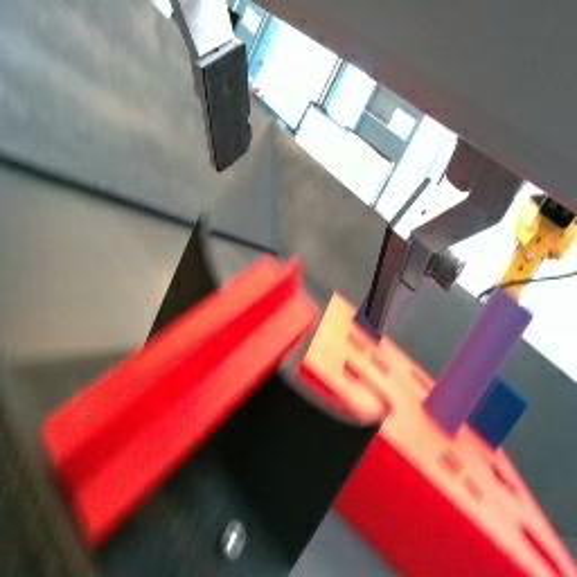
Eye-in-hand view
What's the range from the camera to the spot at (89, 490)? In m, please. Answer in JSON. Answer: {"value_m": 0.102}
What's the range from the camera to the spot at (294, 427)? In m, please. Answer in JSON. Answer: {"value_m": 0.158}
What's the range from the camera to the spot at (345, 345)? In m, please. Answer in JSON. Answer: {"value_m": 0.291}
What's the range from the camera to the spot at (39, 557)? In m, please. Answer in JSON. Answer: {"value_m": 0.103}
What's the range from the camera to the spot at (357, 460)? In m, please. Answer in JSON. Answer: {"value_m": 0.147}
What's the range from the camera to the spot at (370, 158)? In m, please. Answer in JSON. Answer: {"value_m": 2.257}
